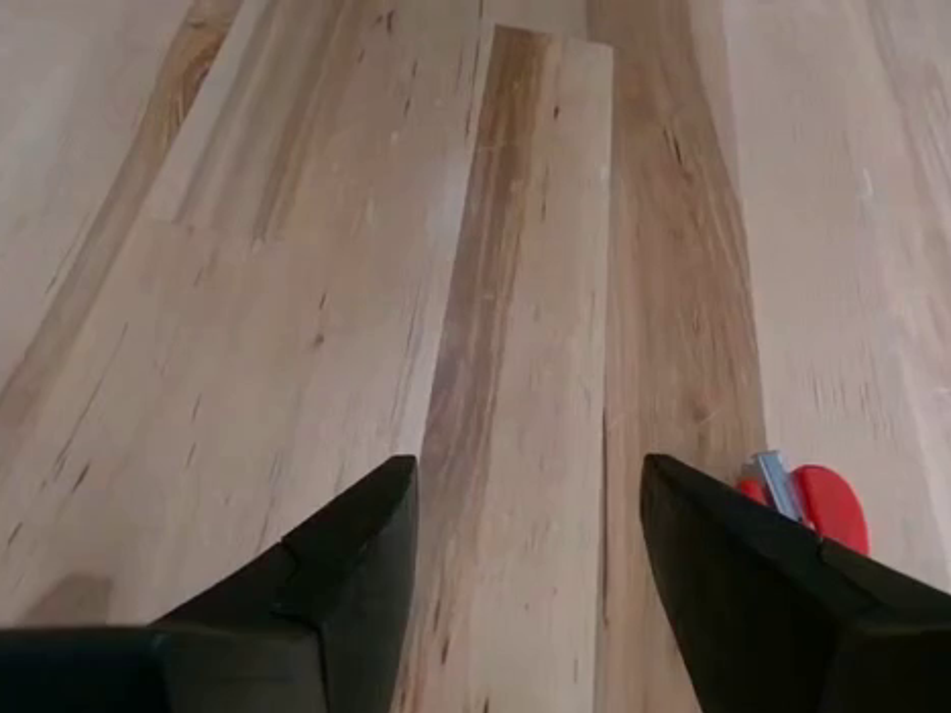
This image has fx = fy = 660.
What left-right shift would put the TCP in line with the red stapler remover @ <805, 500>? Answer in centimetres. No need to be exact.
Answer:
Right 6 centimetres.
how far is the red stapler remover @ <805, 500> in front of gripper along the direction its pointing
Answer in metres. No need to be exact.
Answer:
0.03 metres.
